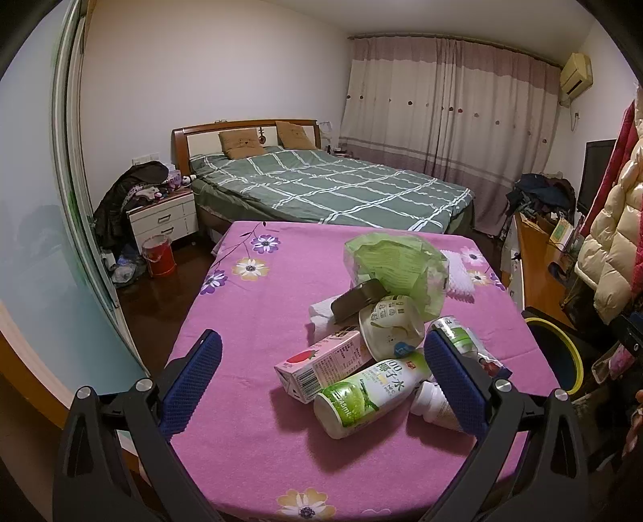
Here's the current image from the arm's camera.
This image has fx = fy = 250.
Between the spot at <256, 445> and the spot at <398, 116>, the one that comes first in depth is the spot at <256, 445>.
From the lens, the spot at <310, 289> is about 0.429 m away.
The spot at <420, 80> is at a depth of 2.379 m.
